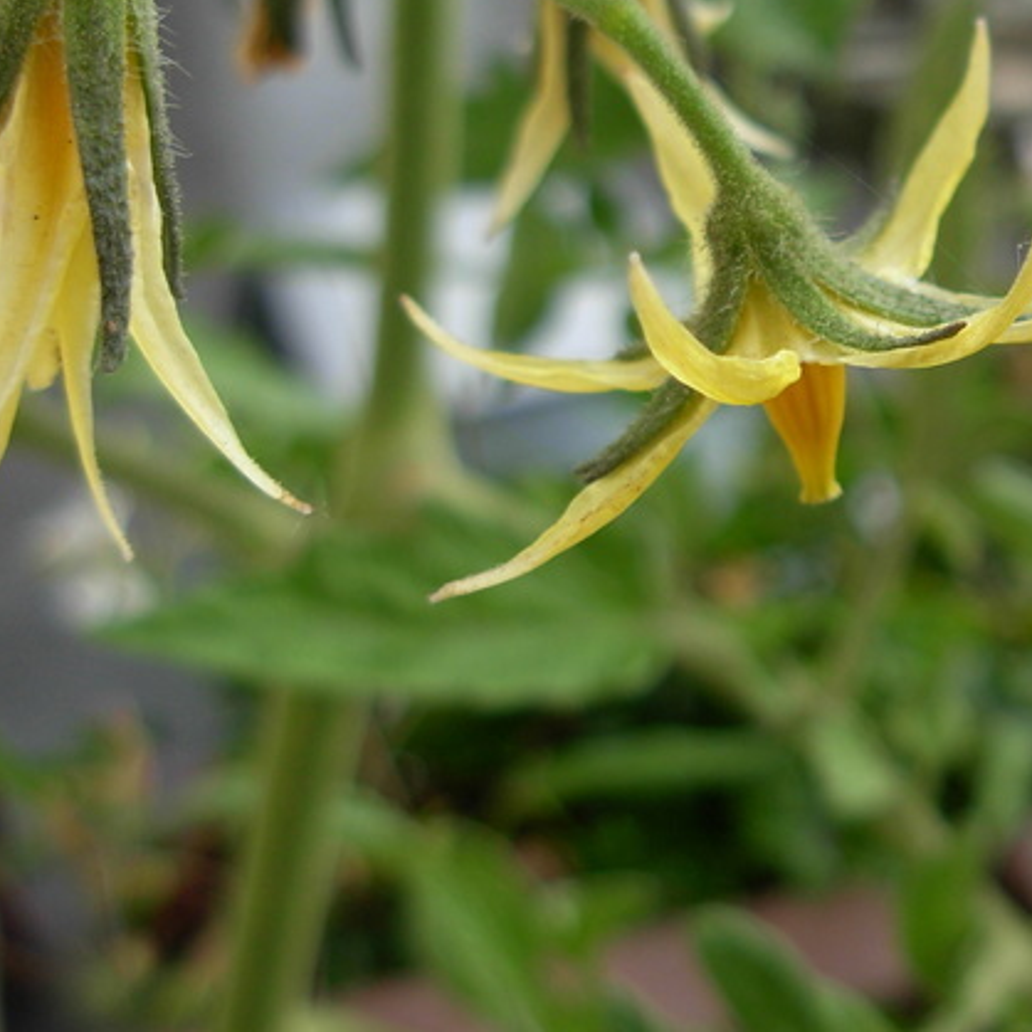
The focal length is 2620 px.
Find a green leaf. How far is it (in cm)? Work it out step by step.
Pixel: (418, 638)
Opposite edges: (107, 628), (655, 633)
Apparent size = sqrt((655 - 107)^2 + (633 - 628)^2) = 548 px
Physical size: about 3.0 cm
Depth = focal length * physical size / apparent size = 2620 * 3.0 / 548 = 14.3 cm
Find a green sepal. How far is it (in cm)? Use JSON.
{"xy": [102, 104], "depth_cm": 9.0}
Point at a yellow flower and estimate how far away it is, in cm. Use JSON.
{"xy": [786, 319], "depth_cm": 9.8}
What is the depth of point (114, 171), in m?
0.090
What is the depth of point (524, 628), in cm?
14.9
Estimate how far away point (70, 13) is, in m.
0.091
